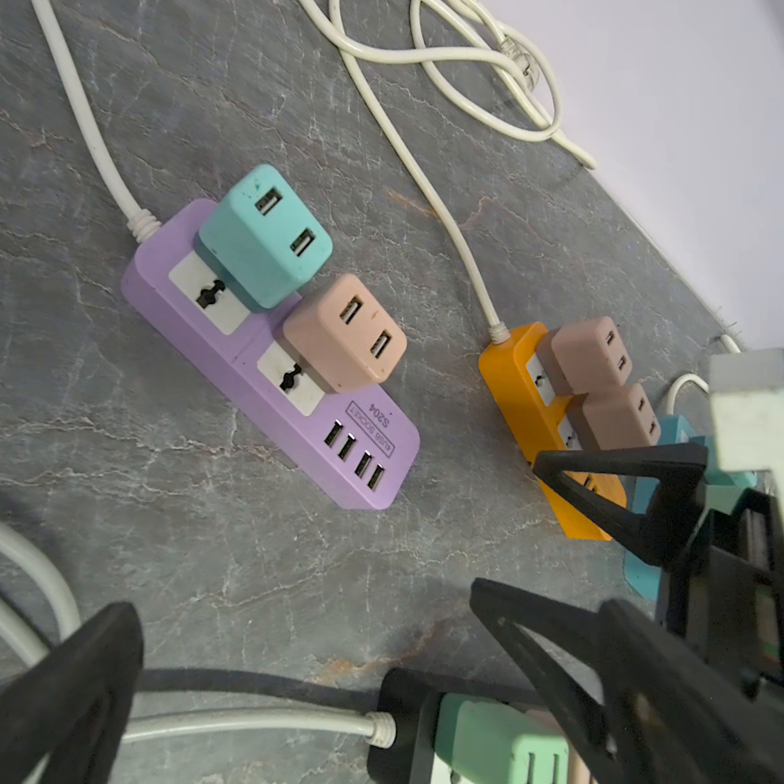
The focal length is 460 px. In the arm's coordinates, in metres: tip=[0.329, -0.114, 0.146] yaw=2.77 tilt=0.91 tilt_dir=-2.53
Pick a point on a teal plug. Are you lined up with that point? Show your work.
Teal plug: pixel (264, 245)
Going straight down, the gripper lands at: (170, 561)
Error right in the picture ≈ 0.003 m
Error up in the picture ≈ 0.108 m
Picture right, in the arm's axes = (cos(yaw), sin(yaw)) = (cos(2.77), sin(2.77)) = (-0.932, 0.363)
Picture up, in the arm's axes = (-sin(yaw), cos(yaw)) = (-0.363, -0.932)
Move = error right × picture right + error up × picture up = 0.003 × (-0.932, 0.363) + 0.108 × (-0.363, -0.932) = (-0.042, -0.100) m
New position = tip + move = (0.329, -0.114) + (-0.042, -0.100) = (0.287, -0.214) m
Length of the move = √((-0.042)² + (-0.100)²) = 0.108 m
Lined up (within 0.02 m)? 0.108 ≥ 0.02, so no
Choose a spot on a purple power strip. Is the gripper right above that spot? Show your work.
Purple power strip: pixel (360, 413)
Going straight down, the gripper lands at: (170, 561)
Error right in the picture ≈ 0.076 m
Error up in the picture ≈ 0.063 m
Picture right, in the arm's axes = (cos(yaw), sin(yaw)) = (cos(2.77), sin(2.77)) = (-0.932, 0.363)
Picture up, in the arm's axes = (-sin(yaw), cos(yaw)) = (-0.363, -0.932)
Move = error right × picture right + error up × picture up = 0.076 × (-0.932, 0.363) + 0.063 × (-0.363, -0.932) = (-0.094, -0.031) m
New position = tip + move = (0.329, -0.114) + (-0.094, -0.031) = (0.235, -0.145) m
Length of the move = √((-0.094)² + (-0.031)²) = 0.099 m
Lined up (within 0.02 m)? 0.099 ≥ 0.02, so no
